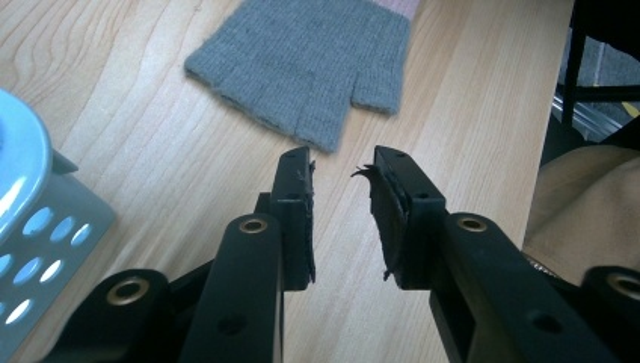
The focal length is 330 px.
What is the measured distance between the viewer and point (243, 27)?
0.632 ft

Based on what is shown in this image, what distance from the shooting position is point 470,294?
61mm

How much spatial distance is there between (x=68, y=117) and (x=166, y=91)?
0.046 m

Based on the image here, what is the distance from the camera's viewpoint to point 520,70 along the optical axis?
0.775ft

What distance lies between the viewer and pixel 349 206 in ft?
0.574

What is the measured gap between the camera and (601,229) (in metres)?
0.215

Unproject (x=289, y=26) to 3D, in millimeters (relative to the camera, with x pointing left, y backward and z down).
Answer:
(19, -201, -95)

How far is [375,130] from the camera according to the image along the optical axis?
193 mm

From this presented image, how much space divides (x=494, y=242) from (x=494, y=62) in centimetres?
21.0

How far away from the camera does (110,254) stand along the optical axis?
0.142 m

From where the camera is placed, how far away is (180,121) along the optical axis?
16.8 cm

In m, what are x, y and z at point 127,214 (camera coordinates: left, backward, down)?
(0.088, -0.149, 0.015)

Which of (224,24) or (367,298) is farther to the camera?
(224,24)

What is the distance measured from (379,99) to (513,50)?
12.6cm

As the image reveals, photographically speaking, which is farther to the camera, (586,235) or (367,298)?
(586,235)

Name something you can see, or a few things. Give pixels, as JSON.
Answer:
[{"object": "light blue plastic basket", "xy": [29, 220]}]

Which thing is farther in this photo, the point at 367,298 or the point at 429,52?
the point at 429,52
